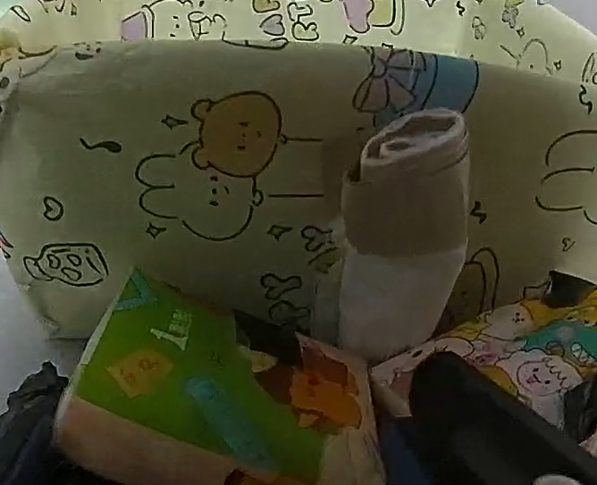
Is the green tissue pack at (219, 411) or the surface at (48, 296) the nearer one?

the green tissue pack at (219, 411)

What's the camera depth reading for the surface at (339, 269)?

150 millimeters

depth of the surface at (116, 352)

107 millimeters

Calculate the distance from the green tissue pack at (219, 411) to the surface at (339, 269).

58 millimeters

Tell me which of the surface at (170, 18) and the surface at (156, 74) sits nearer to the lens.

the surface at (156, 74)

